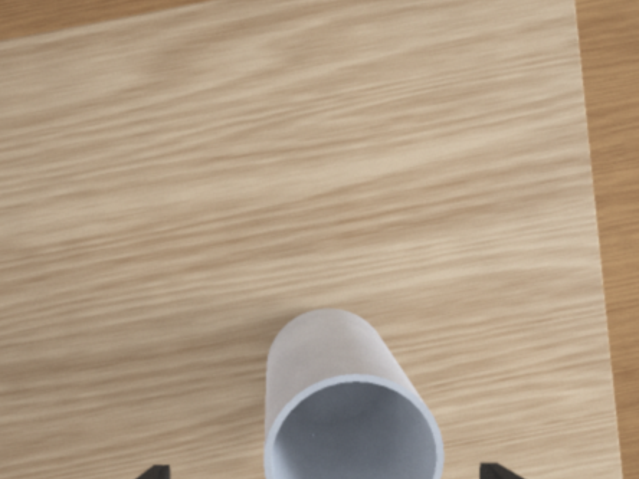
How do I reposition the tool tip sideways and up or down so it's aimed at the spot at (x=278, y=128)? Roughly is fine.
left 1 inch, up 5 inches
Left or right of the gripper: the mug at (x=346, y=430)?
right
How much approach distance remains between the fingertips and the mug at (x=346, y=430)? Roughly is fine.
6 inches
